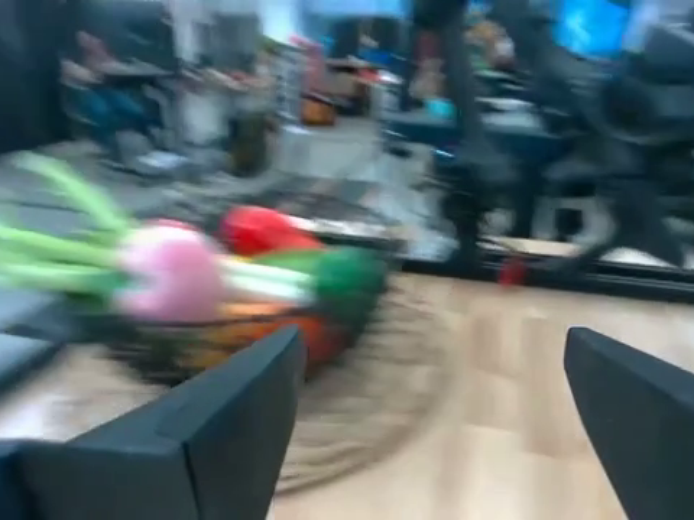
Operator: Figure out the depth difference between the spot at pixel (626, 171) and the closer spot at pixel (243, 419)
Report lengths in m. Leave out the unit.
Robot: 0.28
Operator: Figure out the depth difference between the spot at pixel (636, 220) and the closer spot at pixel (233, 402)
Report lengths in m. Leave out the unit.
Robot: 0.28
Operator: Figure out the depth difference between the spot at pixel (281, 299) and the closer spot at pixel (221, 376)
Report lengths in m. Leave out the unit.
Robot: 0.29
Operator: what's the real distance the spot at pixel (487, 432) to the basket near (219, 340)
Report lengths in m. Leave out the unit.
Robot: 0.22
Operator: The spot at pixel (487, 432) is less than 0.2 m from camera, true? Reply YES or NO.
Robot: NO
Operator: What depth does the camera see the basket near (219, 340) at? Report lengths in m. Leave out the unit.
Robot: 0.35
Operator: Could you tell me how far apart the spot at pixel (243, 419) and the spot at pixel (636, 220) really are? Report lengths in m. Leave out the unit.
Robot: 0.38
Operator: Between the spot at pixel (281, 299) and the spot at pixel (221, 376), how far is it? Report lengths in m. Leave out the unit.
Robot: 0.29
